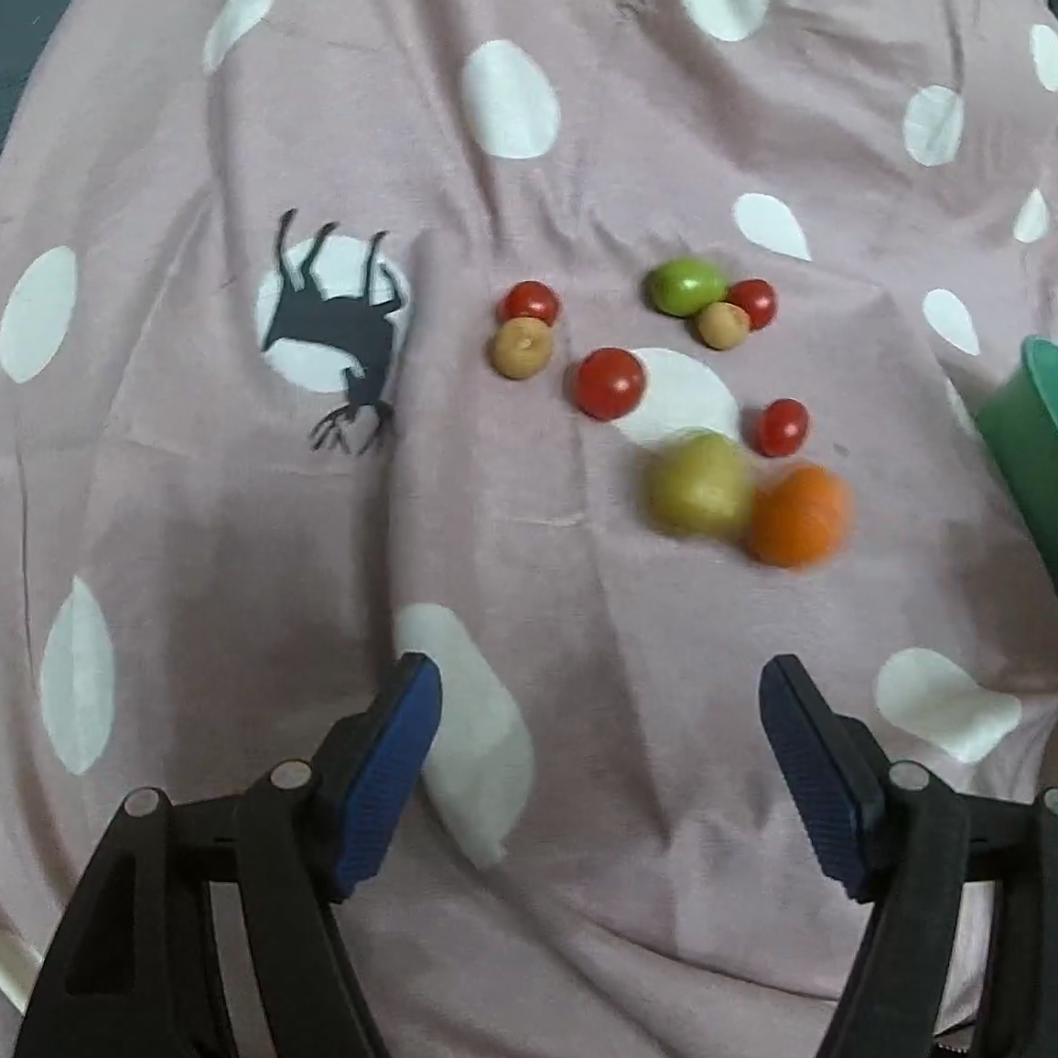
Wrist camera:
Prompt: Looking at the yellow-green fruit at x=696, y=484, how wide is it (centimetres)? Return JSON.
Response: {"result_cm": 4.3}

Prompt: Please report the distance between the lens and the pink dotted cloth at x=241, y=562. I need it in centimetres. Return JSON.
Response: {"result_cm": 15.8}

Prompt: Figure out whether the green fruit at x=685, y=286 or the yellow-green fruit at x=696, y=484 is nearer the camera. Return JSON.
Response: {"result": "yellow-green fruit"}

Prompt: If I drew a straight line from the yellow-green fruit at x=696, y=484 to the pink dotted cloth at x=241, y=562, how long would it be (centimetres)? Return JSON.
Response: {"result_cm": 16.3}

